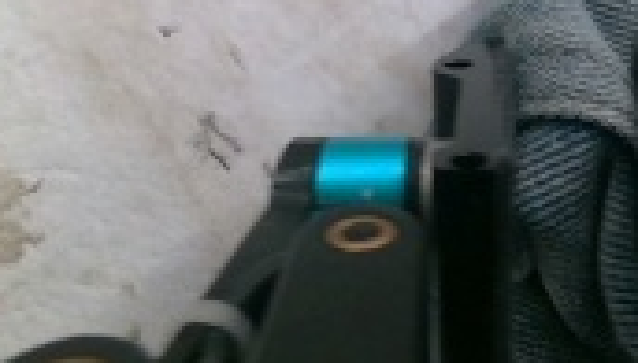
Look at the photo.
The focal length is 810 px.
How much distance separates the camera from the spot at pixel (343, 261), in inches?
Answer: 2.8 in
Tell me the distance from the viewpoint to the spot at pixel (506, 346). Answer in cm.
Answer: 8.6 cm
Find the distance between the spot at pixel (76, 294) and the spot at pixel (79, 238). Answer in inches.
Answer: 0.3 in
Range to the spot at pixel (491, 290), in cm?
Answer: 8.3 cm
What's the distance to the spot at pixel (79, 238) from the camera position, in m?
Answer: 0.113 m
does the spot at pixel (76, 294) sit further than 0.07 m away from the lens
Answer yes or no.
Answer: Yes
